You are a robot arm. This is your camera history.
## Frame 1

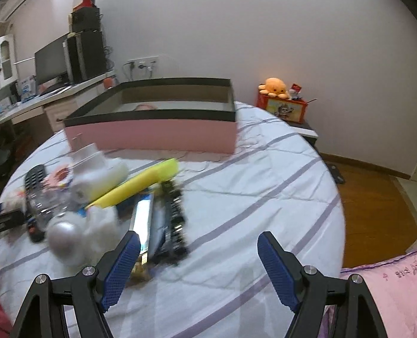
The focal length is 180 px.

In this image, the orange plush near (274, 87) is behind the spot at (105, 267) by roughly 0.981 metres.
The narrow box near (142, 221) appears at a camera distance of 0.138 metres.
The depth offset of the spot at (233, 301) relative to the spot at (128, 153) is -0.145 metres.
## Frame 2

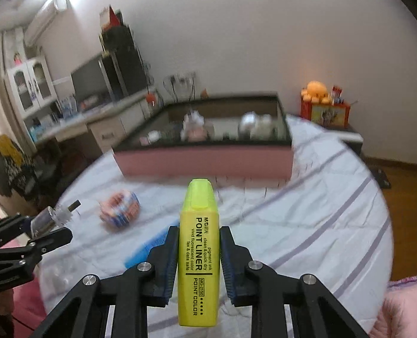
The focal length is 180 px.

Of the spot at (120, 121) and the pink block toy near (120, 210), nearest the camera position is the pink block toy near (120, 210).
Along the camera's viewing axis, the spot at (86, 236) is 0.195 metres out.
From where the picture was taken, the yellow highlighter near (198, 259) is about 0.093 metres away.
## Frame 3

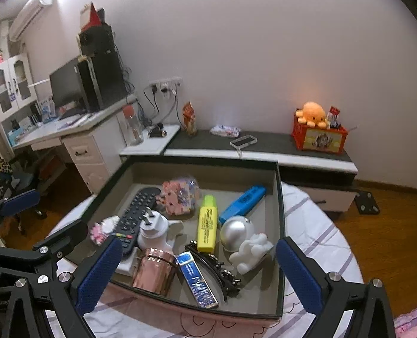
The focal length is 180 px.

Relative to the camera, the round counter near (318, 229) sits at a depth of 0.233 metres.
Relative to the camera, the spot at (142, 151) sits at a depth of 1.059 metres.
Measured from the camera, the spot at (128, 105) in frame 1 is 0.407 metres away.
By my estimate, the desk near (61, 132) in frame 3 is 0.840 metres from the camera.
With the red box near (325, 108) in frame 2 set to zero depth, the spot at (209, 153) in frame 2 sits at -0.708 metres.
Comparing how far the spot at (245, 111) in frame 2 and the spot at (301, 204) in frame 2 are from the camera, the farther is the spot at (245, 111) in frame 2.
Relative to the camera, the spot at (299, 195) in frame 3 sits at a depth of 0.297 metres.
